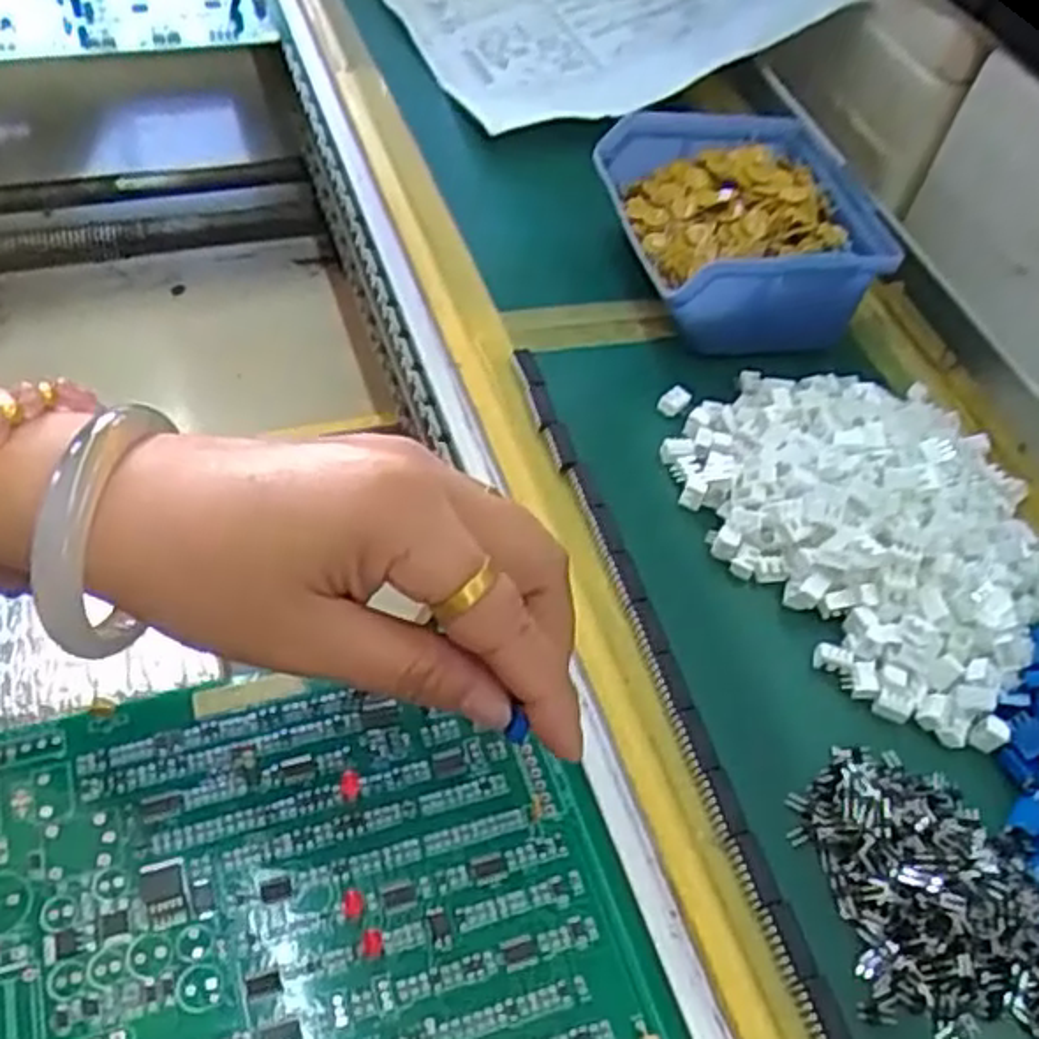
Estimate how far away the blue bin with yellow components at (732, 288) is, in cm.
41.8
